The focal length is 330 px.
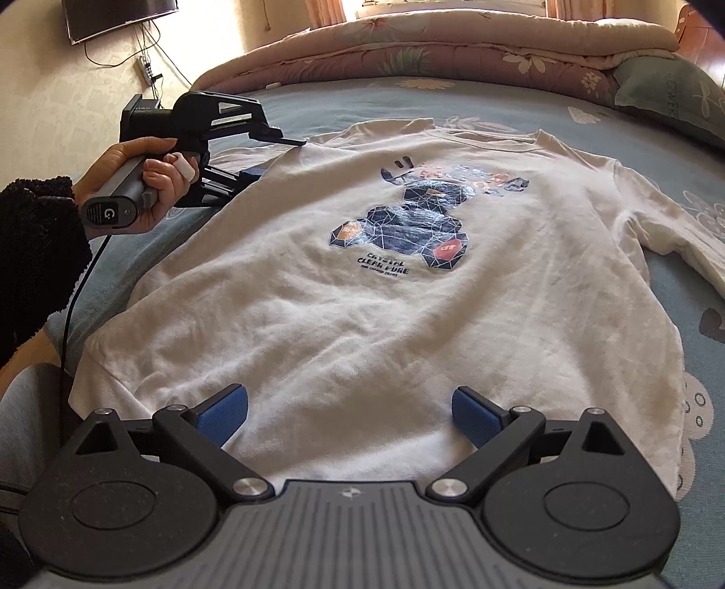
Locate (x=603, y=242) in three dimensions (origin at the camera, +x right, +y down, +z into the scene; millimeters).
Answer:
(167, -45, 173)

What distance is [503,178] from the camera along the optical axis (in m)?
0.283

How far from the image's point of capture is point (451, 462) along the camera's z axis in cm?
12.9

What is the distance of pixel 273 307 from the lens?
0.689ft

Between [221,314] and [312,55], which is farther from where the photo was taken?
[312,55]

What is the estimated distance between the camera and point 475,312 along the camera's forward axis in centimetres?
18.3

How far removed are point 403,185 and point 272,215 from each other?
0.410ft

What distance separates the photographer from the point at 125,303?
0.848 feet

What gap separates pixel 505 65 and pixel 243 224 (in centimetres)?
84.0

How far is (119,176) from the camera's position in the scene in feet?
0.663

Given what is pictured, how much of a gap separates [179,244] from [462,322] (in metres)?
0.274

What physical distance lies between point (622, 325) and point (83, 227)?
1.233 ft

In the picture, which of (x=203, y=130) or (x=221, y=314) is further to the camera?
(x=203, y=130)

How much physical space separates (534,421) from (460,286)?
124mm

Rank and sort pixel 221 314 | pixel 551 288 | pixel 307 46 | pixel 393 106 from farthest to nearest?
pixel 307 46
pixel 393 106
pixel 221 314
pixel 551 288

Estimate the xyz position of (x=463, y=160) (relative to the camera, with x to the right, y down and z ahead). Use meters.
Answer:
(0.121, -0.162, 0.323)

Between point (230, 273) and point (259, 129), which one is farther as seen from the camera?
point (259, 129)

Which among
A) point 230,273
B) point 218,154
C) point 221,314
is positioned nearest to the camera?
point 221,314

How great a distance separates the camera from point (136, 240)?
33.4 cm

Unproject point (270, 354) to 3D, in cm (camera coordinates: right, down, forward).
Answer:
(-4.4, 2.3, 18.1)

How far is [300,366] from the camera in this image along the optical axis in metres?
0.174

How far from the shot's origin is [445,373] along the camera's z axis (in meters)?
0.160

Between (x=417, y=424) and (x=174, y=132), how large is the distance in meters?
0.311
